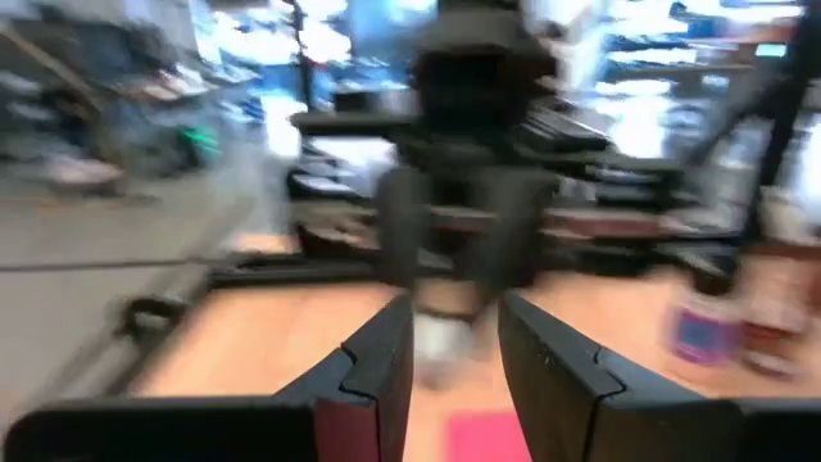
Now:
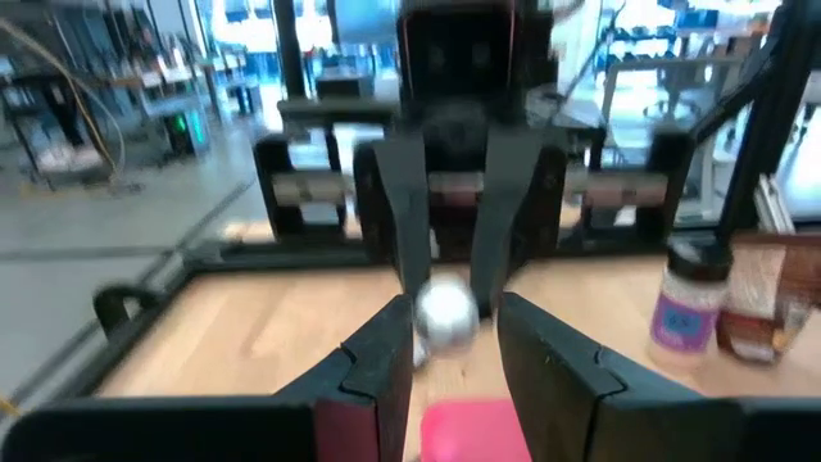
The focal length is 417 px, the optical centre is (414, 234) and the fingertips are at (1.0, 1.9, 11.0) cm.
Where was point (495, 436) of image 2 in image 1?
[502, 448]
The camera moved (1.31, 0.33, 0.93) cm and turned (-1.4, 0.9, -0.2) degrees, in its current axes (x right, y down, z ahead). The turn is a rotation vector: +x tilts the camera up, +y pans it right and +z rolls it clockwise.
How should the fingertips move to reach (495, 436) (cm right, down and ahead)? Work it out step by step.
In image 1: (502, 448)
Lens distortion: small
With the camera's turn undone = (502, 448) rotated by (1.4, -0.9, 0.2) degrees = (493, 435)
Shift in x = 493 - 495 = -2 px, too small to triangulate
Depth ~ 27.7 cm
Right of the camera = (x - centre x) * depth / focal length = (495 - 414) * 27.7 / 417 = 5.4 cm
Down from the camera = (y - centre y) * depth / focal length = (436 - 234) * 27.7 / 417 = 13.4 cm
Offset = (right, down, depth) - fingertips = (5.4, 13.4, 27.7) - (1.0, 1.9, 11.0) = (4.4, 11.5, 16.7) cm
Between the fingers? no
